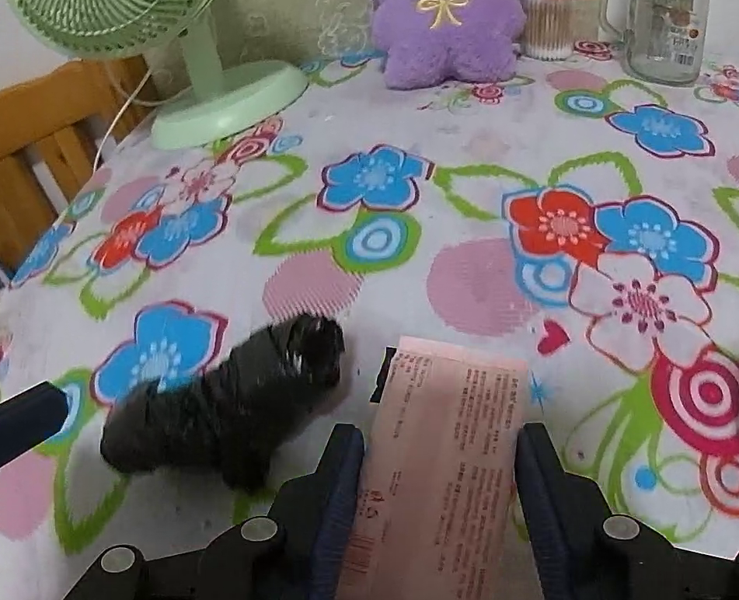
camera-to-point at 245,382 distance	171 mm.
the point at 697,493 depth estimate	130 mm.
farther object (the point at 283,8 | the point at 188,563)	The point at 283,8.
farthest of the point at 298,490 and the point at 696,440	The point at 696,440.
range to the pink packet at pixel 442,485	108 mm.
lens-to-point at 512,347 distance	193 mm.
